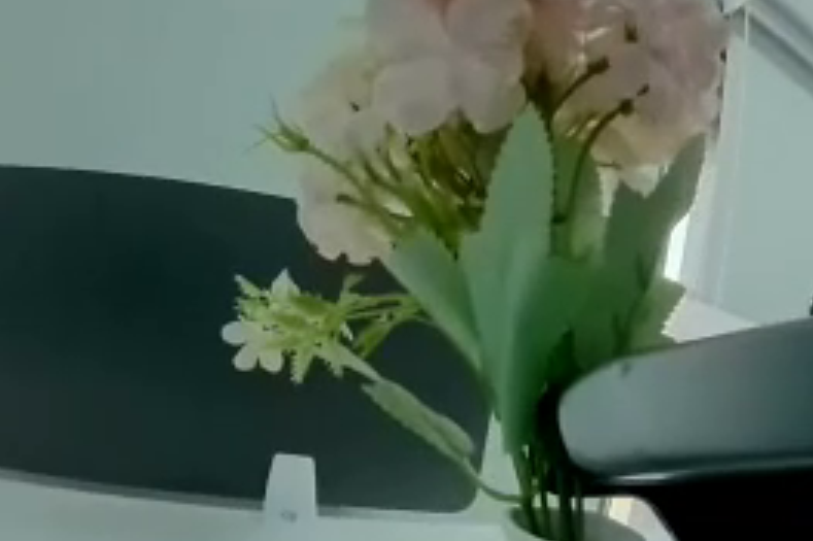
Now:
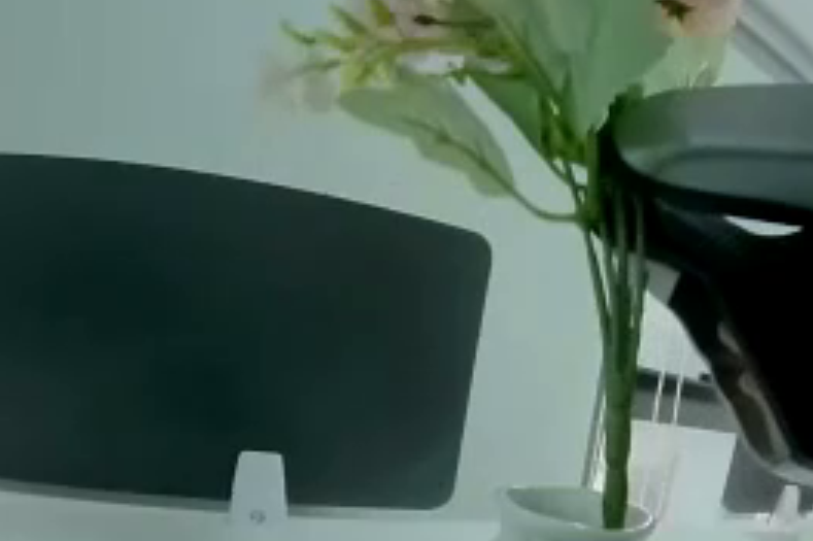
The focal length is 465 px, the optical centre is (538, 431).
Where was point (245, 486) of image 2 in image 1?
[278, 487]
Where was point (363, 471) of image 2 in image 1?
[387, 475]
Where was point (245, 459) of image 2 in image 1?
[279, 461]
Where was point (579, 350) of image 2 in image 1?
hidden
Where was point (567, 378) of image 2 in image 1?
hidden
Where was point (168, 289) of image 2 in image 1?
[205, 300]
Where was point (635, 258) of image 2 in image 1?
moved
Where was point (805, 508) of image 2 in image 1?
out of view
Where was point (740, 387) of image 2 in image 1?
moved
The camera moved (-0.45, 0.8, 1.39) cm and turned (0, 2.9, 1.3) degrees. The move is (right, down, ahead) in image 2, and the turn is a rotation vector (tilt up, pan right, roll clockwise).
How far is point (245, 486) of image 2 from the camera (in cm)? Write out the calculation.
In image 1: (278, 487)
Lens distortion: too large to triangulate
Estimated depth ≈ 30.9 cm
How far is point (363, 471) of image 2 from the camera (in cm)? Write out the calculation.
In image 1: (387, 475)
Lens distortion: small
Corrected for the turn = (387, 475) rotated by (0, -2.9, -1.3) degrees = (362, 480)
Shift in y = 480 − 471 = 9 px, too small to triangulate
Estimated depth ≈ 35.5 cm
